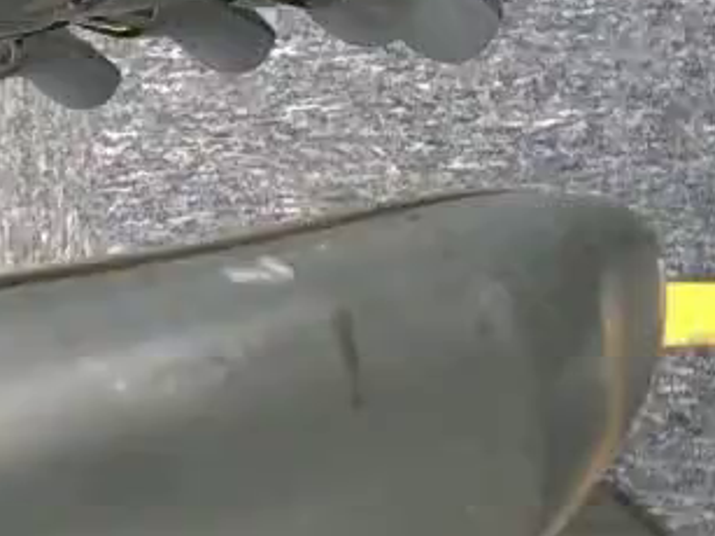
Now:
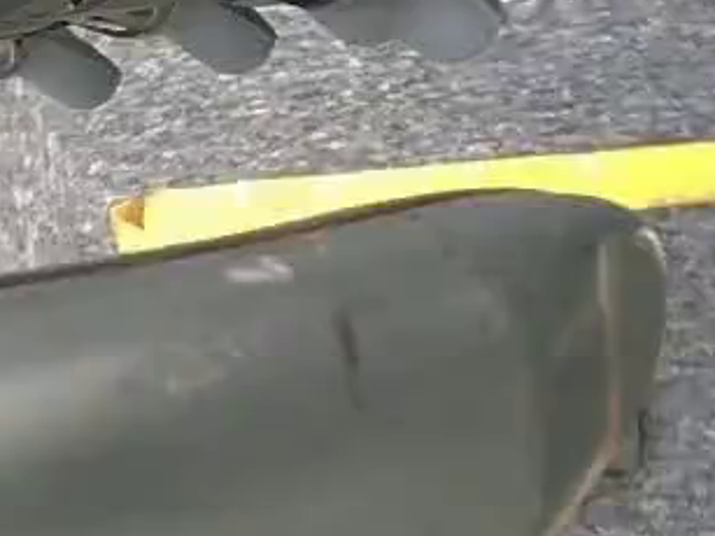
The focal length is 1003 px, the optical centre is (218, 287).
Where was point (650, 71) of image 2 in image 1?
[699, 206]
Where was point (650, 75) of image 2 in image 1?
[699, 211]
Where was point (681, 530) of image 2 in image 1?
out of view
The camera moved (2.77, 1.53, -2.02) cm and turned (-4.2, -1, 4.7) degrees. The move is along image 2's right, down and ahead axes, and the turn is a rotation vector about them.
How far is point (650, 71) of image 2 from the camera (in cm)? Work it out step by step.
In image 1: (699, 206)
Lens distortion: small
Corrected for the turn = (699, 206) rotated by (4.2, 1, -4.7) degrees = (714, 90)
Disparity in x = 714 - 650 = 64 px
Pixels from centre = 714 - 218 = 496 px
Depth = (focal length * move right - pixels from centre * move ahead) / disparity = (1003 * 2.77 - 496 * (-2.02)) / 64 = (2778.31 - (-1001.92)) / 64 = 3780.23 / 64 = 59.1 cm
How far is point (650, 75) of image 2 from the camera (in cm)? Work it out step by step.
In image 1: (699, 211)
Lens distortion: small
Corrected for the turn = (699, 211) rotated by (4.2, 1, -4.7) degrees = (714, 95)
Disparity in x = 714 - 650 = 64 px
Pixels from centre = 714 - 218 = 496 px
Depth = (focal length * move right - pixels from centre * move ahead) / disparity = (1003 * 2.77 - 496 * (-2.02)) / 64 = (2778.31 - (-1001.92)) / 64 = 3780.23 / 64 = 59.1 cm
